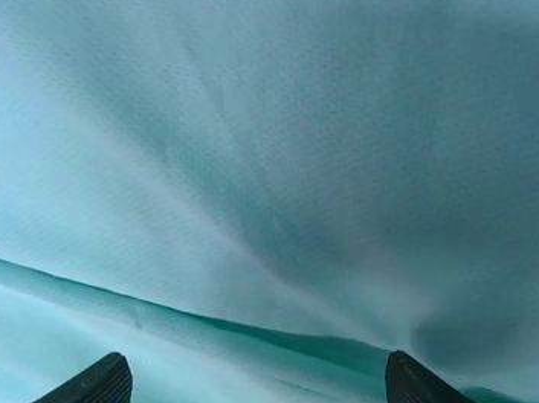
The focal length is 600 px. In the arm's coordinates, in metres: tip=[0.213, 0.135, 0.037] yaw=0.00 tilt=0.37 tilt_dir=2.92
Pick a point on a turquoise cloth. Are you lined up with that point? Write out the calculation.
Turquoise cloth: pixel (246, 153)
Spot straight below the gripper: (286, 300)
Error right in the image: about -0.008 m
Error up in the image: about 0.047 m
Image right, in the arm's axes = (cos(yaw), sin(yaw)) = (cos(0.00), sin(0.00)) = (1.000, 0.000)
Image up, in the arm's axes = (-sin(yaw), cos(yaw)) = (0.000, 1.000)
Move = error right * image right + error up * image up = -0.008 * (1.000, 0.000) + 0.047 * (0.000, 1.000) = (-0.008, 0.047) m
Goal = tip + move = (0.213, 0.135) + (-0.008, 0.047) = (0.205, 0.182) m
Length of the move = sqrt((-0.008)^2 + 0.047^2) = 0.048 m
Lined up (within 0.02 m)? 0.048 >= 0.02, so no
